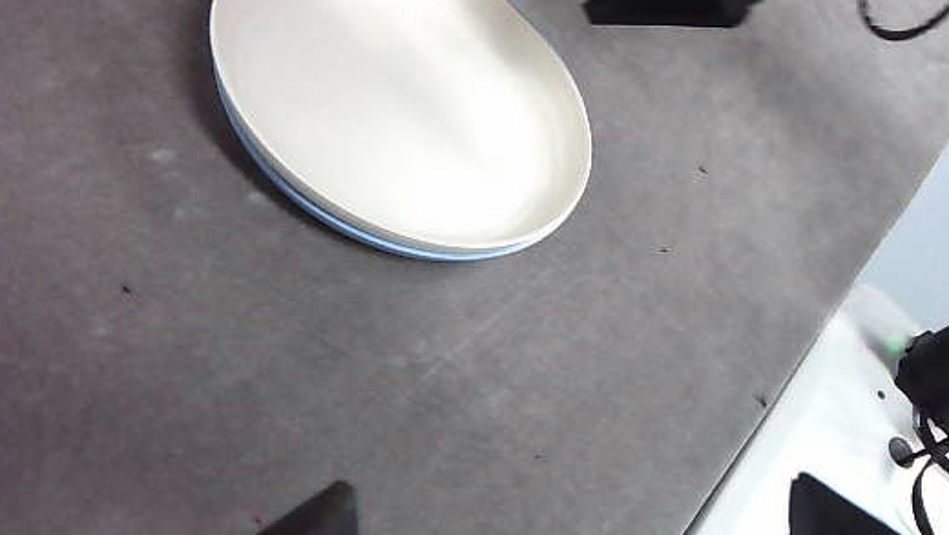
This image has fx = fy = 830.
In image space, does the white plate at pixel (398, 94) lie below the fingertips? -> No.
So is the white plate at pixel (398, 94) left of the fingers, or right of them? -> Left.
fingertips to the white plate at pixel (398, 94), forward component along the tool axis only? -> 0.360 m.
